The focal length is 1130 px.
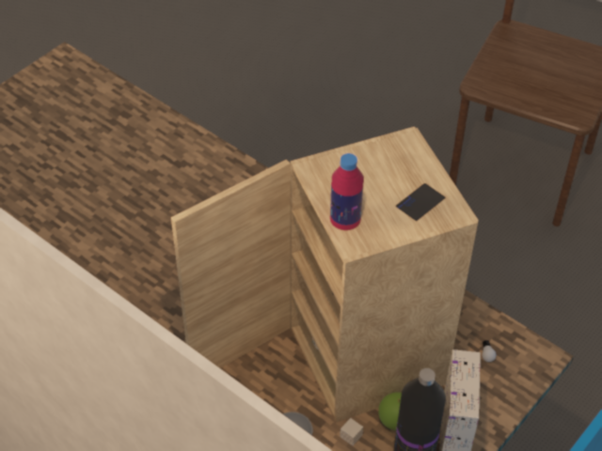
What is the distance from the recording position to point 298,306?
2.481m

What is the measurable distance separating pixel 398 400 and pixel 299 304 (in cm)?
30.0

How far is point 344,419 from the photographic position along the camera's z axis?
2459 millimetres

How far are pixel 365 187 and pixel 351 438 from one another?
0.577 m

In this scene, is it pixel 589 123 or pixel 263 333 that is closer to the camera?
pixel 263 333

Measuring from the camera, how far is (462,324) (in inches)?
103.48

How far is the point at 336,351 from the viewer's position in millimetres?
2401

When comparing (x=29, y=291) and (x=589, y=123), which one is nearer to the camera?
(x=29, y=291)

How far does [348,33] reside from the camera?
14.714 ft

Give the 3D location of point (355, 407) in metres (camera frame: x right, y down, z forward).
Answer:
(0.117, 0.392, 2.437)

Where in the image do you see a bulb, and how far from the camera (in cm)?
[488, 351], 254.2 cm

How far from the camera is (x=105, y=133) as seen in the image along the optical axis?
3.029 meters

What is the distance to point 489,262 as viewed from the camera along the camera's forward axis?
3726 mm

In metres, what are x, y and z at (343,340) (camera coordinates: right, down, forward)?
(0.084, 0.227, 2.224)

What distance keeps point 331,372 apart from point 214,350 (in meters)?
0.278

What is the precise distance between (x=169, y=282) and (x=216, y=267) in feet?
1.488

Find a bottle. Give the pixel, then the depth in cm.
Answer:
[419,413], 219.8 cm

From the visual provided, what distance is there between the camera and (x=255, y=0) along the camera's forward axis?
4616 mm

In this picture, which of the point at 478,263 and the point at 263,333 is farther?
the point at 478,263
